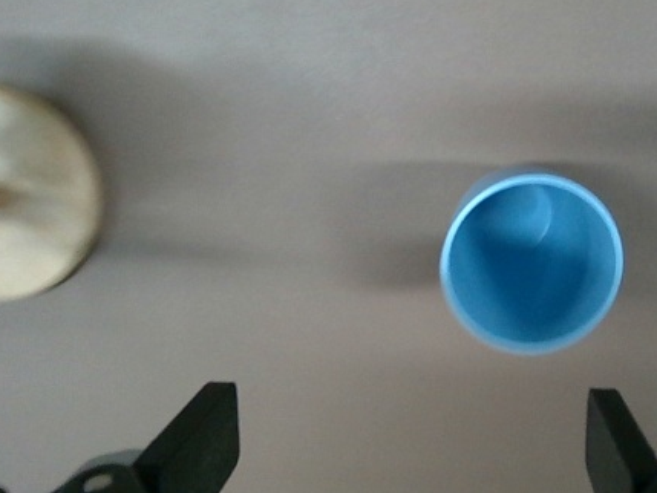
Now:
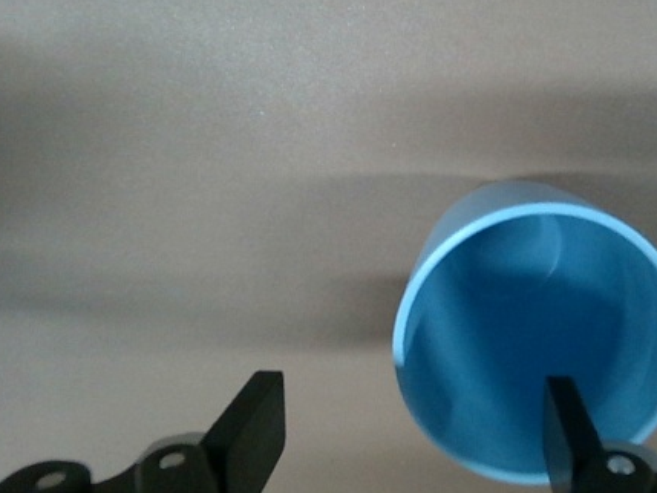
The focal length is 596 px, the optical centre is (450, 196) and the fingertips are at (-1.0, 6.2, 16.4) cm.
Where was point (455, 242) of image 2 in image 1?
[474, 204]
